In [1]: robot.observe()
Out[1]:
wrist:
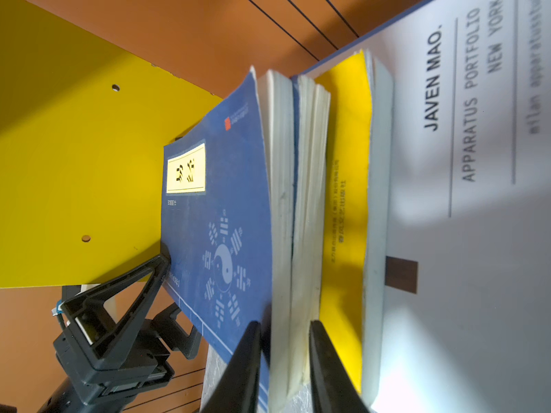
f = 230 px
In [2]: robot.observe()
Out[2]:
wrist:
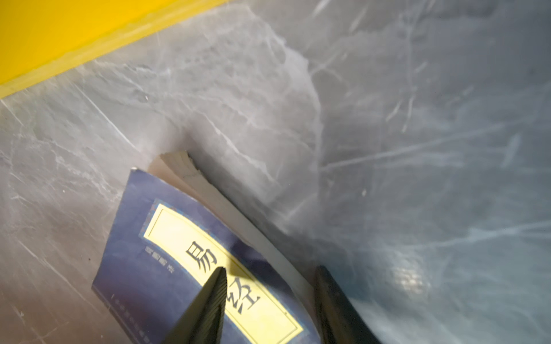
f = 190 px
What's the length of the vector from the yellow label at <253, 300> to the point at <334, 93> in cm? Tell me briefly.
Best guess: 10.2cm.
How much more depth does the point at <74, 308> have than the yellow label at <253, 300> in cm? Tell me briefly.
The gap is 7.7cm.
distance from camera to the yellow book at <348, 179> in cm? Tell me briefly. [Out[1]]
Around 10.4cm.
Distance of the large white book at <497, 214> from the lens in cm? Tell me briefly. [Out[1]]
7.6cm from the camera.
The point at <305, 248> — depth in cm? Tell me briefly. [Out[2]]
9.7cm.
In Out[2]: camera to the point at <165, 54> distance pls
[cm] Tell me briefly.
I'd say 10.6cm.
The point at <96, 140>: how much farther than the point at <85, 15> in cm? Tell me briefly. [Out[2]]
Around 2.7cm deeper.
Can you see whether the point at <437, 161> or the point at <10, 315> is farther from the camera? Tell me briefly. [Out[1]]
That would be the point at <10, 315>.
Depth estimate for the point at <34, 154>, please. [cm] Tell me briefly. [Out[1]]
18.4cm.
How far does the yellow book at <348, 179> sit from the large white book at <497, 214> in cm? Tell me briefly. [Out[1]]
The distance is about 5.3cm.
